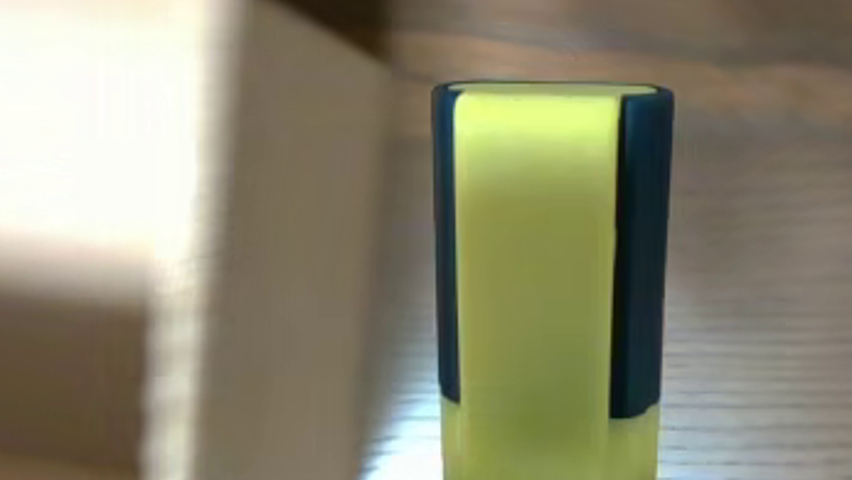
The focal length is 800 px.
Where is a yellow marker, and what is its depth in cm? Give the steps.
Pixel: (552, 148)
Edges: (444, 397), (656, 397)
Size in pixels = 656 − 444 = 212 px
Physical size ≈ 2.1 cm
Depth = focal length × physical size / size in pixels = 800 × 2.1 / 212 = 7.9 cm
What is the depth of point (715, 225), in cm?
22.9
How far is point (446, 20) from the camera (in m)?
0.233
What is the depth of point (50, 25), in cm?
24.4
